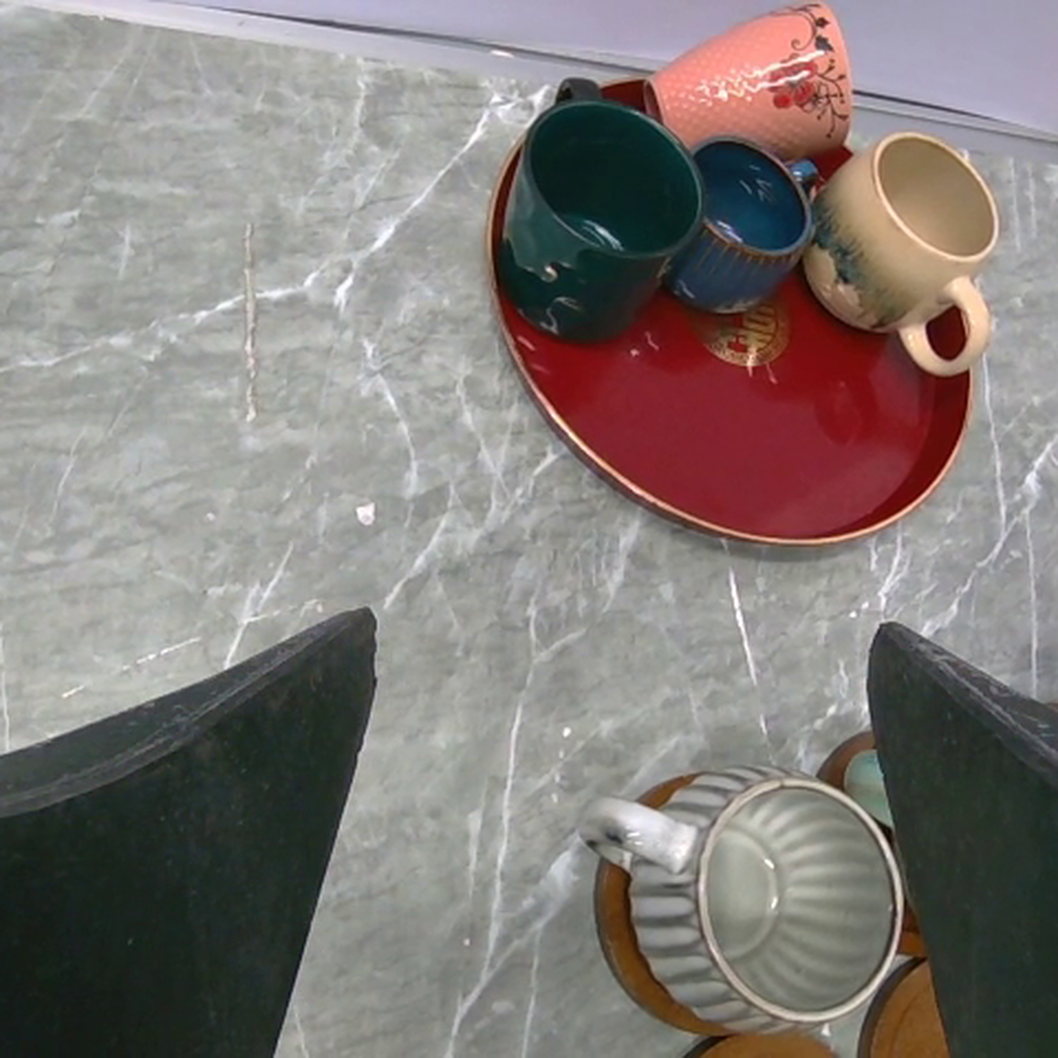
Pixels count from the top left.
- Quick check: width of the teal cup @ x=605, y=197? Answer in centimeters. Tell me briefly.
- The real width of the teal cup @ x=605, y=197 is roughly 7.8 centimetres.
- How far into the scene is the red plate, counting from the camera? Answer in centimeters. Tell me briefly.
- The camera is separated from the red plate by 49.1 centimetres.
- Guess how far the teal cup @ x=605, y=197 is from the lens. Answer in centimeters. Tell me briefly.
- The distance between the lens and the teal cup @ x=605, y=197 is 44.9 centimetres.
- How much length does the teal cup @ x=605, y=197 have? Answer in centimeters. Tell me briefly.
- The estimate for the length of the teal cup @ x=605, y=197 is 11.3 centimetres.
